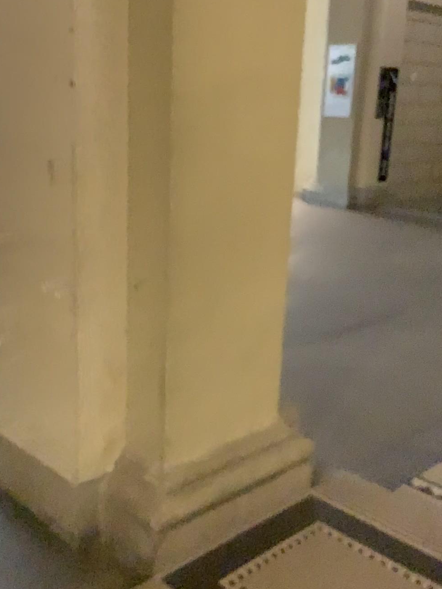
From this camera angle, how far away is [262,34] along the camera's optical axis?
7.01 feet

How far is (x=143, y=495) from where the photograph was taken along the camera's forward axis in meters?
2.17

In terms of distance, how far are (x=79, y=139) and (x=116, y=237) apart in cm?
33

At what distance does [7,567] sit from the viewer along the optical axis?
2173 mm

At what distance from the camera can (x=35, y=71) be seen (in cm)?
204

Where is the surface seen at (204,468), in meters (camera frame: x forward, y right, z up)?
(2.31, -0.05, -0.55)

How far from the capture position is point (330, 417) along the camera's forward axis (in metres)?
3.34

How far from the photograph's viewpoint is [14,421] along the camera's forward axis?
2.44m

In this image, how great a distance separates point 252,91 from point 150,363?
85cm

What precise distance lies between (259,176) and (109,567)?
4.14 ft

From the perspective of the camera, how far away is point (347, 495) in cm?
264

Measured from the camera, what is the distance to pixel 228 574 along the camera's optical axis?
85.4 inches

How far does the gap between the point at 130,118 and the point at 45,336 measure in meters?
0.70

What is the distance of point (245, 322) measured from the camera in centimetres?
236

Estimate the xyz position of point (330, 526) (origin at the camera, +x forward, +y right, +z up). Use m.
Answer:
(2.45, 0.36, -0.77)

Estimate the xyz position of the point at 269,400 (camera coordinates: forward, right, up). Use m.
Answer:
(2.54, 0.17, -0.37)

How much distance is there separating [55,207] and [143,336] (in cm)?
45
